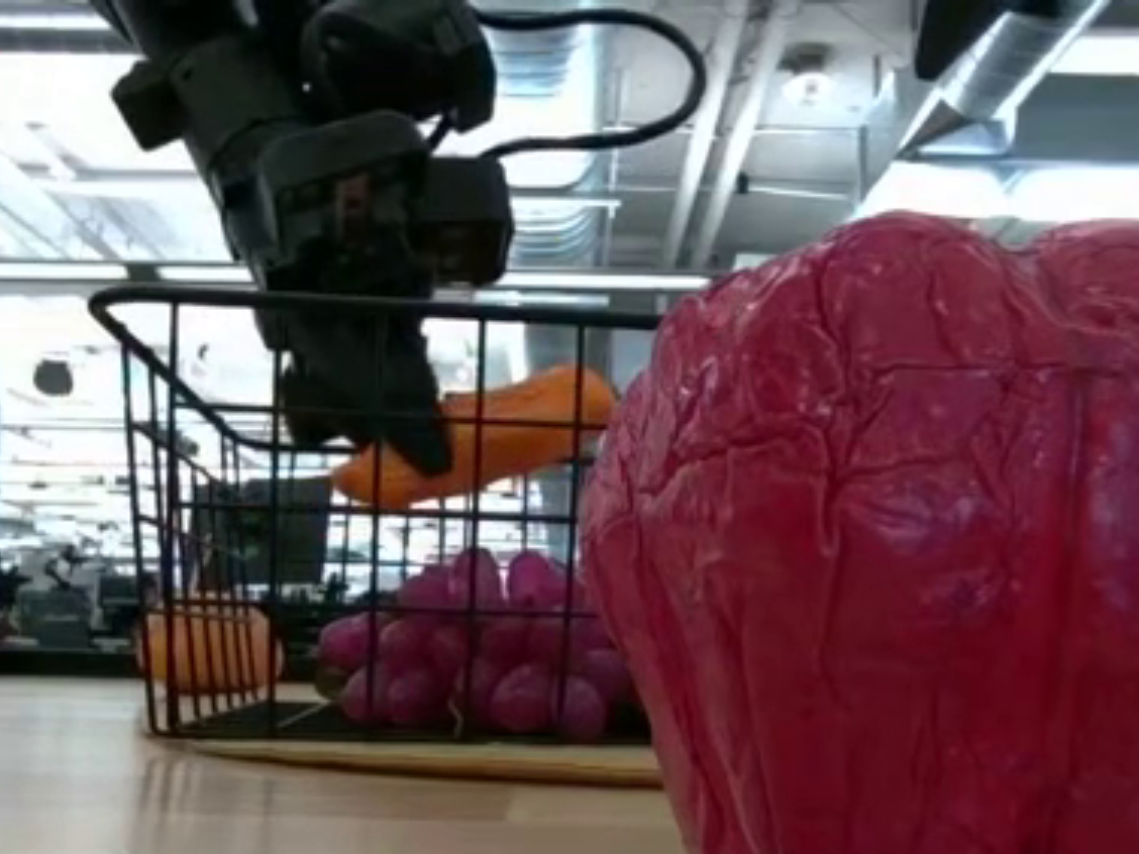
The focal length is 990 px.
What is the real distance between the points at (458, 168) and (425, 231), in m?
0.029
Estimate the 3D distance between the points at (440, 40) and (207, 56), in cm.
9.4
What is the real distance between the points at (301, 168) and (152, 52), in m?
0.188
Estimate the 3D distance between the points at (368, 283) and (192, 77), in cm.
13.0
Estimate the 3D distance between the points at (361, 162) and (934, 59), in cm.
33.1
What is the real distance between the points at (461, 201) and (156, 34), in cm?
15.4
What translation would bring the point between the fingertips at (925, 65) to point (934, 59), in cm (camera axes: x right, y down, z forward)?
0.2, 0.0, -0.7
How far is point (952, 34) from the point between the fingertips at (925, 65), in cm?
1.8
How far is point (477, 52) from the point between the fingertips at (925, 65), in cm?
23.7
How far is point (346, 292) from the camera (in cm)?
35.4
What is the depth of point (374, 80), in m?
0.407
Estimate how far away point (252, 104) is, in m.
0.391
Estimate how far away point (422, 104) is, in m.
0.424
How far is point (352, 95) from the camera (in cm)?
41.7
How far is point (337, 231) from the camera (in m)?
0.345
